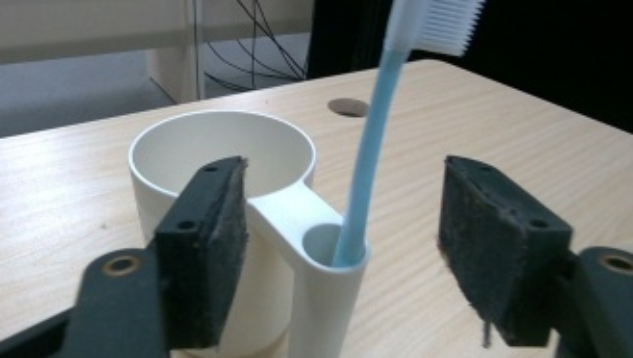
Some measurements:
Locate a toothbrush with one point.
(x=376, y=129)
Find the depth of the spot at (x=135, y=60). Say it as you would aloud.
two hundred centimetres
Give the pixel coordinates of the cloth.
cloth not visible
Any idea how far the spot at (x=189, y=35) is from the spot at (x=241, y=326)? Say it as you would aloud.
one hundred forty-two centimetres
